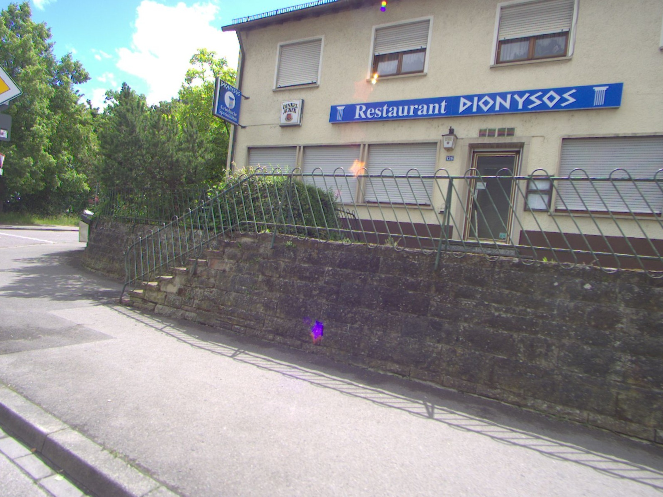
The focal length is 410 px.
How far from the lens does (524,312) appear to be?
4.24 m

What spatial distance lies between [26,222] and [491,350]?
28.7 metres

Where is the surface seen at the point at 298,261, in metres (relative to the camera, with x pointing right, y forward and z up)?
(-0.46, 5.62, -0.18)

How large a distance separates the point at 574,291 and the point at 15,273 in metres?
10.3

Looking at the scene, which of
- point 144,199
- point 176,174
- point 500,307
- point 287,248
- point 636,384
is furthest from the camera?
point 144,199

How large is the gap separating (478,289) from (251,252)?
3.21 meters

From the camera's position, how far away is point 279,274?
569 centimetres

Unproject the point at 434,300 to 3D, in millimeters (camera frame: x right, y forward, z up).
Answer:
(1176, 4669, -566)

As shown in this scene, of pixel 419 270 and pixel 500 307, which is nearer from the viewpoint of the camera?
pixel 500 307

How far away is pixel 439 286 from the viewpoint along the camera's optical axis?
4.65m

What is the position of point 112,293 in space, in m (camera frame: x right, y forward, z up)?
(-4.25, 7.83, -0.85)

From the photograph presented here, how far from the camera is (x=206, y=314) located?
607cm

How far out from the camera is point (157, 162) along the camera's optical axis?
8894 millimetres

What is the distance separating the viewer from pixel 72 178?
28.3 metres

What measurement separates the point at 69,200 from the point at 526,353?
110 feet

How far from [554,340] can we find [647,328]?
755 mm

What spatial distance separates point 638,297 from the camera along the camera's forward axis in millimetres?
3836

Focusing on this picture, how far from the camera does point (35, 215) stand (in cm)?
2704

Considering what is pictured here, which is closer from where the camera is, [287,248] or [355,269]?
[355,269]

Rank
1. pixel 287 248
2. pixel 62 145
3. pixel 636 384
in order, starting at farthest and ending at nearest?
pixel 62 145 > pixel 287 248 > pixel 636 384

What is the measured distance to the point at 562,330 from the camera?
13.3 feet

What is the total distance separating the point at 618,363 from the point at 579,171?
1.85 meters
